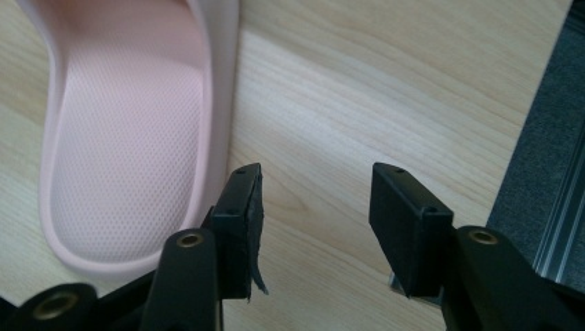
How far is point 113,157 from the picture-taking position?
14.5 centimetres

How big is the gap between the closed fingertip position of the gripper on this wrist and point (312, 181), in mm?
69

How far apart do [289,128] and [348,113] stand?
0.132ft

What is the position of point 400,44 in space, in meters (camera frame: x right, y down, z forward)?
(0.076, -0.085, 0.210)

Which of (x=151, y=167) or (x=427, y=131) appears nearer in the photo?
(x=151, y=167)

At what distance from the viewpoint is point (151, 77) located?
16.0 centimetres

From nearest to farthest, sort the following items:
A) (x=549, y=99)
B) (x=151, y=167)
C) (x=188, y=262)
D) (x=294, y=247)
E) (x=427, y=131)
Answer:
1. (x=188, y=262)
2. (x=151, y=167)
3. (x=294, y=247)
4. (x=427, y=131)
5. (x=549, y=99)

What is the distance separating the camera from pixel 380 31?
0.211 meters

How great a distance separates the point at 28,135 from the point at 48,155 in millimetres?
46

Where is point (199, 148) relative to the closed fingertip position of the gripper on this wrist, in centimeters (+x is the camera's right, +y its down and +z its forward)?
(-5.6, -1.5, 4.0)

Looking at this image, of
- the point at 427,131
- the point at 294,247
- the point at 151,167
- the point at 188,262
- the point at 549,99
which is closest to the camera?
the point at 188,262

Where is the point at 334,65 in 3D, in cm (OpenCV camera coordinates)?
(2.9, -6.7, 20.2)

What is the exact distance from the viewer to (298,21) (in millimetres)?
207

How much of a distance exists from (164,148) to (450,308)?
5.29 inches

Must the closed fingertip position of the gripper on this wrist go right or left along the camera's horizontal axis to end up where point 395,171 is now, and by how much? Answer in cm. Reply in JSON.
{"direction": "right", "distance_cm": 2.4}

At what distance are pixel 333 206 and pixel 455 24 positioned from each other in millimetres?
164

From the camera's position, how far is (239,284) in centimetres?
7.6

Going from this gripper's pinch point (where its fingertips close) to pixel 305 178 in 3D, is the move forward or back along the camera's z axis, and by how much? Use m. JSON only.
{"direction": "forward", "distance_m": 0.069}

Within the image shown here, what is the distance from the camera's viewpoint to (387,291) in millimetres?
170

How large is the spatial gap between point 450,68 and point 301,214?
146 mm

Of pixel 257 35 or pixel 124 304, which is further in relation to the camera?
pixel 257 35

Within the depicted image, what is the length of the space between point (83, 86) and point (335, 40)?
15.4cm

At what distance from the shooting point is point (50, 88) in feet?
0.492

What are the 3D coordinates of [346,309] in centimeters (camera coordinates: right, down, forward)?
(3.1, 8.0, 16.6)

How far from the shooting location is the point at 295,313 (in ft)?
0.535

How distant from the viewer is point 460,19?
8.62 inches

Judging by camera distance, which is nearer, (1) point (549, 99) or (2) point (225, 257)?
(2) point (225, 257)
